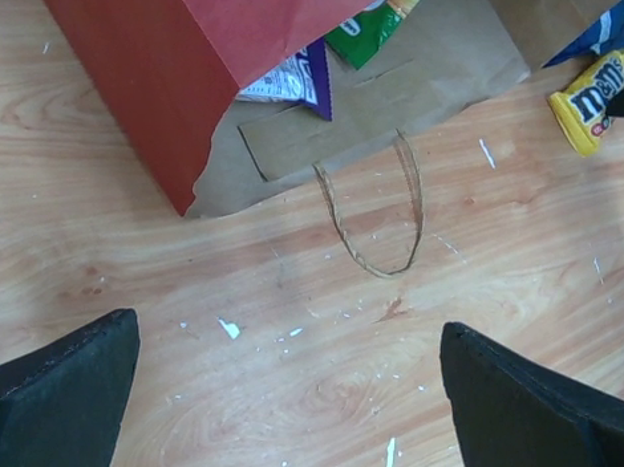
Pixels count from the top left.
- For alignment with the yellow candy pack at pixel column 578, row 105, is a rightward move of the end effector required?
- yes
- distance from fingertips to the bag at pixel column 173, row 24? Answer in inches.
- around 4.3 inches
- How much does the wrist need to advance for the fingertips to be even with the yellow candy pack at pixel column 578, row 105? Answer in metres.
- around 0.310 metres
